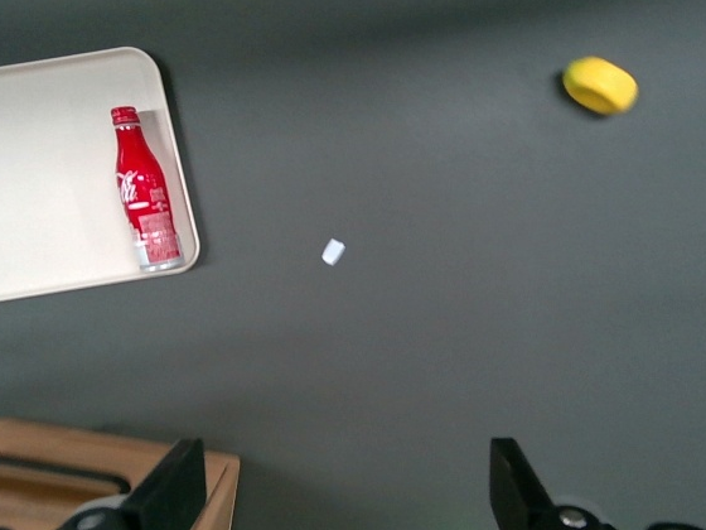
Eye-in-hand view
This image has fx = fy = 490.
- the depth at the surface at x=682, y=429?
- Approximately 26.2 inches
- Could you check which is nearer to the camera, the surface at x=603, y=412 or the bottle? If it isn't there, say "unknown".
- The bottle
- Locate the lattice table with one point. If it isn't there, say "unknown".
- unknown
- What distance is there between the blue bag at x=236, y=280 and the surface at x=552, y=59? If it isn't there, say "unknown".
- unknown
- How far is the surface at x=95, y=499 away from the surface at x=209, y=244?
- Approximately 12.5 inches
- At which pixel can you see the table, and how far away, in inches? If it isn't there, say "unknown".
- x=467, y=355, 25.5 inches
